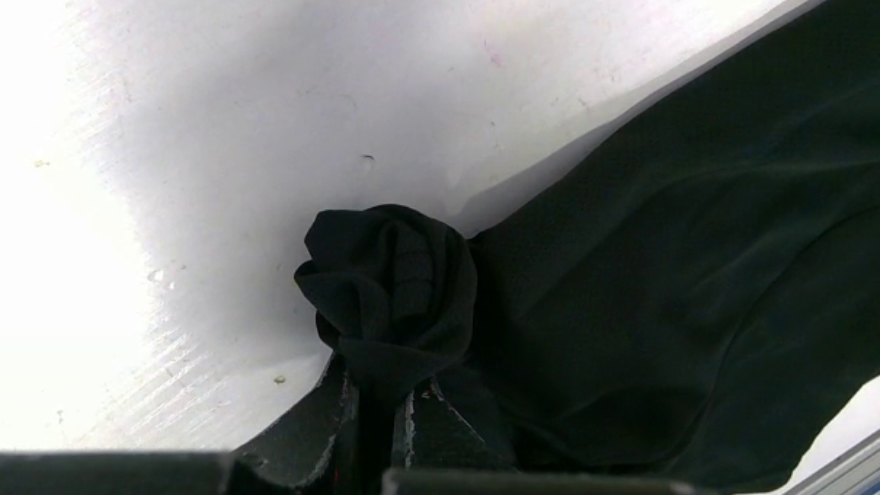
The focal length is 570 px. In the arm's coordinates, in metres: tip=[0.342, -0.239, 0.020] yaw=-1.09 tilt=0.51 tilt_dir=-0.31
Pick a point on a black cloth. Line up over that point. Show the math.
Black cloth: at (674, 316)
Going straight down, the gripper lands at: (377, 336)
Error right in the image ~ 0.097 m
Error up in the image ~ -0.009 m, after correcting for the viewing angle (in raw pixels, the point is above the landing spot)
Image right, in the arm's axes = (cos(yaw), sin(yaw)) = (cos(-1.09), sin(-1.09)) = (0.462, -0.887)
Image up, in the arm's axes = (-sin(yaw), cos(yaw)) = (0.887, 0.462)
Move = error right * image right + error up * image up = 0.097 * (0.462, -0.887) + (-0.009) * (0.887, 0.462) = (0.037, -0.090) m
Goal = tip + move = (0.342, -0.239) + (0.037, -0.090) = (0.379, -0.329) m
Length of the move = sqrt(0.037**2 + (-0.090)**2) = 0.097 m
Lined up before moving (within 0.02 m)? 0.097 >= 0.02, so no
